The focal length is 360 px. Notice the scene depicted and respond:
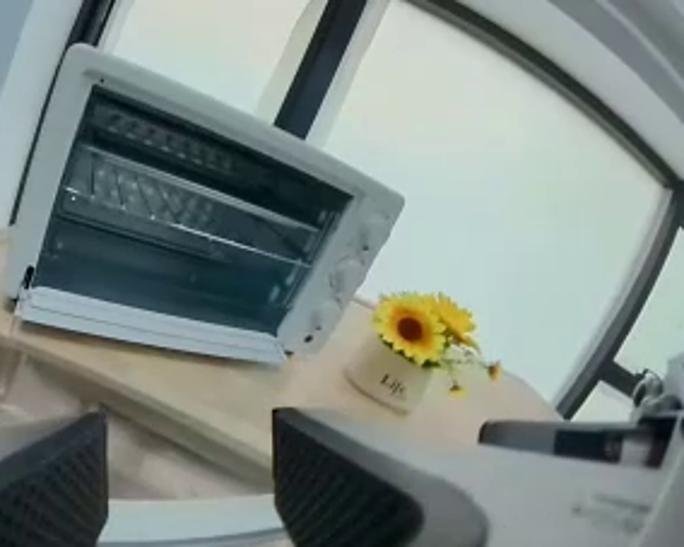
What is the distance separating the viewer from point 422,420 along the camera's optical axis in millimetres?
602

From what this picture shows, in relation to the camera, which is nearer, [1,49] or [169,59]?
[1,49]

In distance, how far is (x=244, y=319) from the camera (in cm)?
45.2

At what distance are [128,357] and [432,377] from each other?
0.430m

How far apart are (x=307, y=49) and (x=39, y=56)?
3.042ft

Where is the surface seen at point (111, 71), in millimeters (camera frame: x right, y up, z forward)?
(-167, 161, 215)

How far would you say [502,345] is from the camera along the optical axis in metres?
1.559

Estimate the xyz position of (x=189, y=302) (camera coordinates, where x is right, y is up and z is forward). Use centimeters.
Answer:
(-17.1, -3.7, 39.5)

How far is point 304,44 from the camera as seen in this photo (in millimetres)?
1098

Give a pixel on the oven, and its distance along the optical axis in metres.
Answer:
(201, 230), 0.360 metres

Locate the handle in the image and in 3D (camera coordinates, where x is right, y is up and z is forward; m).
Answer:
(189, 521), at (-0.090, -0.179, 0.219)

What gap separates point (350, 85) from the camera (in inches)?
47.44

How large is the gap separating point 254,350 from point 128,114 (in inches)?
12.18

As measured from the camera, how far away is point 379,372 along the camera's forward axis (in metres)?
0.554

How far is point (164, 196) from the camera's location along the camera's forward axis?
1.045 ft

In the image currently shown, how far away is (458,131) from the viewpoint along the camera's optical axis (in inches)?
51.06

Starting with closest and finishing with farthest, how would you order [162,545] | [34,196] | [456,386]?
[162,545] → [34,196] → [456,386]

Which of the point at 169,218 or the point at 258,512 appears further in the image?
the point at 169,218

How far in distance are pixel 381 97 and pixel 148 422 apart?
123.6 centimetres
